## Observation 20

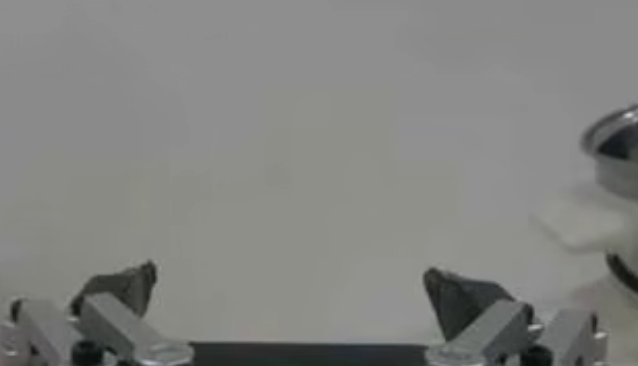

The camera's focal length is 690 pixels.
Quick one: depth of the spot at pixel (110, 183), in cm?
67.3 centimetres
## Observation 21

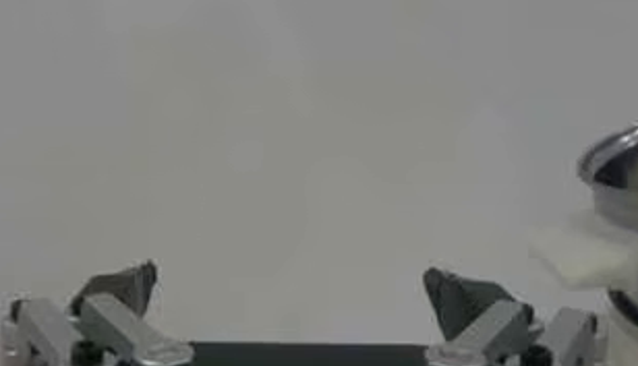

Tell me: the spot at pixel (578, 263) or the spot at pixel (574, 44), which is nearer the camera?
the spot at pixel (578, 263)
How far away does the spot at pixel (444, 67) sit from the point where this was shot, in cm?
63.8 centimetres
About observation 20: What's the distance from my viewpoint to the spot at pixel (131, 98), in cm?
65.8 centimetres
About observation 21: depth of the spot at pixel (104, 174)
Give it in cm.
64.7 centimetres
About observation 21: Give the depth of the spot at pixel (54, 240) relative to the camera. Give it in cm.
65.6 centimetres
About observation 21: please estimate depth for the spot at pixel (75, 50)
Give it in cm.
62.8 centimetres
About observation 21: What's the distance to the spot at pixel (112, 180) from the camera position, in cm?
64.8 centimetres
